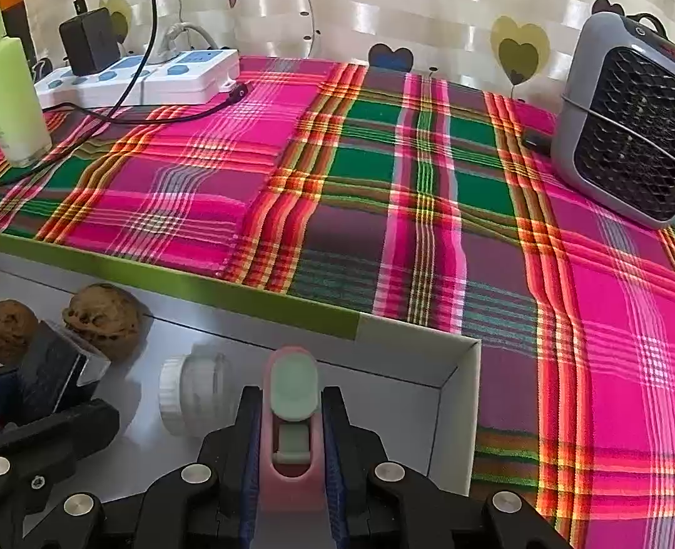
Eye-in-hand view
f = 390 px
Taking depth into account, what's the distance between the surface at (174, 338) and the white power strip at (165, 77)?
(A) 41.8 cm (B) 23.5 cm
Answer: B
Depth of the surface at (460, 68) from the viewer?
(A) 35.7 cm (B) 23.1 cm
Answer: A
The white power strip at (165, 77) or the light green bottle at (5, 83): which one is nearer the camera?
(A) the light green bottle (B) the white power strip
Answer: A
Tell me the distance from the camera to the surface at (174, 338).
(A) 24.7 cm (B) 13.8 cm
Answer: B
